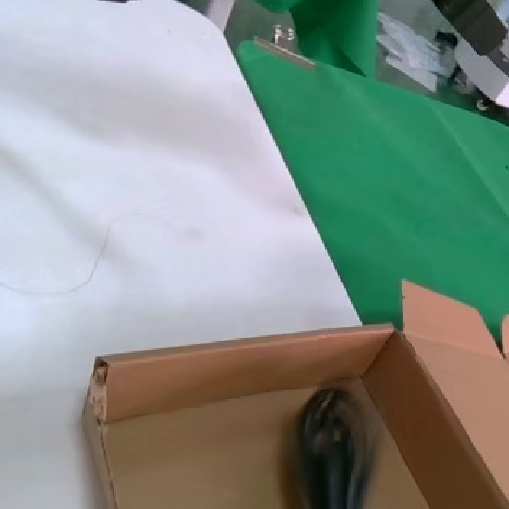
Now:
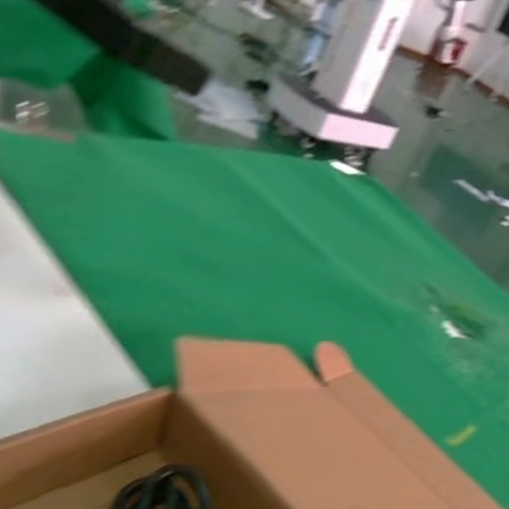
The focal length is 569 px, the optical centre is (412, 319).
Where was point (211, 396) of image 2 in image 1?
[425, 344]
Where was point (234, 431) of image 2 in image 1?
[443, 382]
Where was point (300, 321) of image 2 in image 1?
[486, 288]
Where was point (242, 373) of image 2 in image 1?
[446, 328]
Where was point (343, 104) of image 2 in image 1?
out of view
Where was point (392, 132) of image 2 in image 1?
out of view
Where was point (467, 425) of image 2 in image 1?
out of view
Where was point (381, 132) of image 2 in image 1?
out of view
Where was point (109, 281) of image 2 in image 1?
[332, 209]
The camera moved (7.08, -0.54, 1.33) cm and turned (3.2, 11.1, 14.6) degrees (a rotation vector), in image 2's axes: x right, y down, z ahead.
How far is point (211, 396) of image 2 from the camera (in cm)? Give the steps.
Same point in image 1: (425, 344)
Lens distortion: small
Without the rotation = (425, 344) rotated by (-3.2, -11.1, -14.6) degrees = (325, 386)
Parallax in x = 325 - 211 = 114 px
Pixels from centre = 325 - 412 = -87 px
Depth = (focal length * move right - pixels from centre * move ahead) / parallax = (569 * 7.08 - (-87) * 1.33) / 114 = (4028.52 - (-115.71)) / 114 = 4144.23 / 114 = 36.4 cm
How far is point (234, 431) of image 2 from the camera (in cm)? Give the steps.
Same point in image 1: (443, 382)
Lens distortion: small
Without the rotation = (443, 382) rotated by (-3.2, -11.1, -14.6) degrees = (352, 419)
Parallax in x = 352 - 234 = 118 px
Pixels from centre = 352 - 412 = -60 px
Depth = (focal length * move right - pixels from centre * move ahead) / parallax = (569 * 7.08 - (-60) * 1.33) / 118 = (4028.52 - (-79.8)) / 118 = 4108.32 / 118 = 34.8 cm
